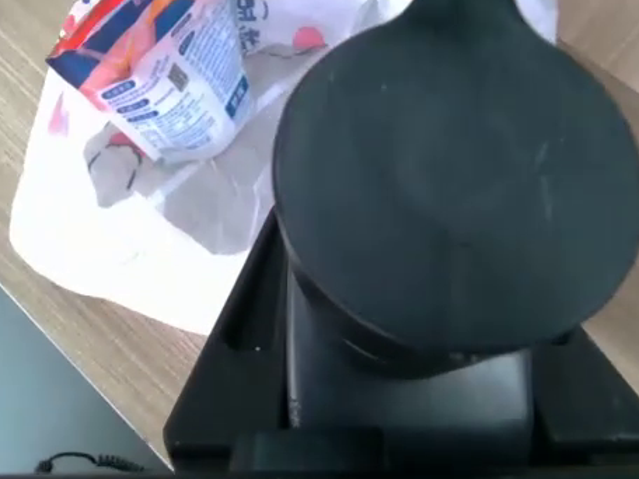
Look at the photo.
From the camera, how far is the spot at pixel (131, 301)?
About 31.0 centimeters

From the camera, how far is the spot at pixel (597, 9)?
About 34.6 centimeters

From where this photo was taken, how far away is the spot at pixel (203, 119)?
About 33.4 centimeters

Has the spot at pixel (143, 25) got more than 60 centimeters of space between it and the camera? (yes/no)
No

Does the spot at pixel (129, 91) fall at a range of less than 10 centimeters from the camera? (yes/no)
No

